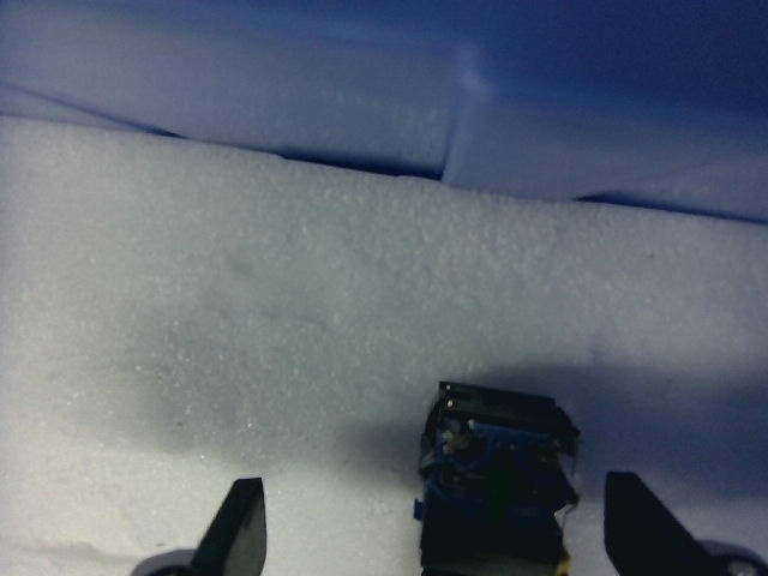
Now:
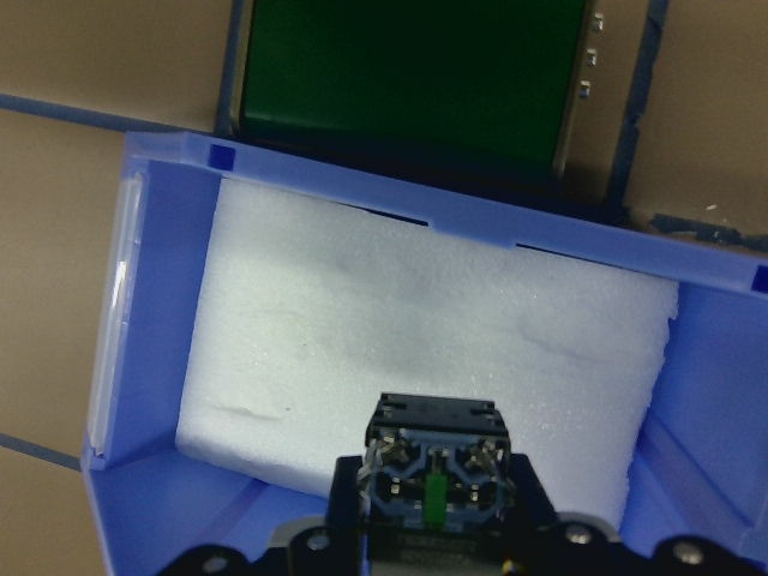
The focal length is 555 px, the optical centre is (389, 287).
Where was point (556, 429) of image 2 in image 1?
hidden
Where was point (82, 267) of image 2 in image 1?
out of view
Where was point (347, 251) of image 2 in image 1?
[246, 237]
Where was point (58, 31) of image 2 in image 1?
out of view
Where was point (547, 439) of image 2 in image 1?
hidden
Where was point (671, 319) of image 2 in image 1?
out of view
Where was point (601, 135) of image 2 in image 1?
out of view
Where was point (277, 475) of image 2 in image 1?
out of view
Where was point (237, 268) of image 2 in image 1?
[36, 287]
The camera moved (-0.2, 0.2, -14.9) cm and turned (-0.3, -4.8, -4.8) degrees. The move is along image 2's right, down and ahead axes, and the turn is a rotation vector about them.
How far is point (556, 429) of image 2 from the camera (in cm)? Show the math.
In image 1: hidden, so can't triangulate
Depth: about 29.8 cm
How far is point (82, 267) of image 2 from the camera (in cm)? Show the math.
In image 1: out of view, so can't triangulate
Depth: about 37.0 cm
